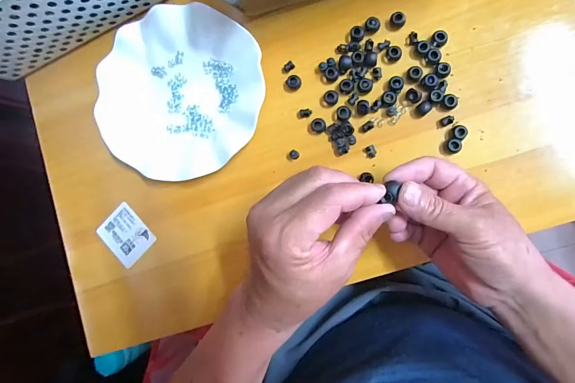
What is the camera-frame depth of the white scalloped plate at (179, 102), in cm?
37.0
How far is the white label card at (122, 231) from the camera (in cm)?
38.6
